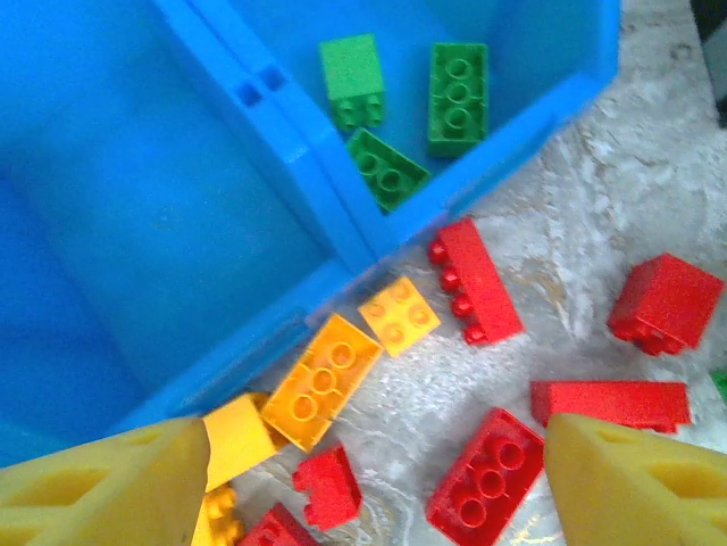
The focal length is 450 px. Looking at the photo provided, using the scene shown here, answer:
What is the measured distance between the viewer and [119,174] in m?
0.276

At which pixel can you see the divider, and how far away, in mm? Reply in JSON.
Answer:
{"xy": [307, 159], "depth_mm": 157}

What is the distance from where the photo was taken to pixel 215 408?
0.218 meters

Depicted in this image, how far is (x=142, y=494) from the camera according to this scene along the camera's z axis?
6.9cm

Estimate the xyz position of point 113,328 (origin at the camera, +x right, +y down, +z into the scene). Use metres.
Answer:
(-0.148, 0.031, 0.255)

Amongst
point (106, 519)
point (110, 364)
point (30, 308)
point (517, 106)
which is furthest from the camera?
point (517, 106)

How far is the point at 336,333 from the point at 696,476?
0.572ft

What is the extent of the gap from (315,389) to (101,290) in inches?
5.66

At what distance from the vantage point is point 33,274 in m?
0.228

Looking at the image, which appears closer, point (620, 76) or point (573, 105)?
point (573, 105)

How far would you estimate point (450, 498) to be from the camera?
214 mm

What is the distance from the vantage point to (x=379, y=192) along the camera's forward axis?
246 millimetres

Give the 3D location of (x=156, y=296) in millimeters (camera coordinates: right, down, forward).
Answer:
(-124, 13, 258)

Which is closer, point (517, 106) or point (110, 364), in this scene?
point (110, 364)

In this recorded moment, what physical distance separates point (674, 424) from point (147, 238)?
0.295 meters

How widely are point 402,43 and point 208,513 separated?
289 mm

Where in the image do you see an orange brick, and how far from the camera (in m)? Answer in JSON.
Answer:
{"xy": [322, 381], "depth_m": 0.228}

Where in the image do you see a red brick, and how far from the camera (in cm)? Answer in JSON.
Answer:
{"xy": [489, 476], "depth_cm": 21.4}

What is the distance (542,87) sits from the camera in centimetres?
24.7

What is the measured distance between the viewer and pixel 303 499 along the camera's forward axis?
233 mm
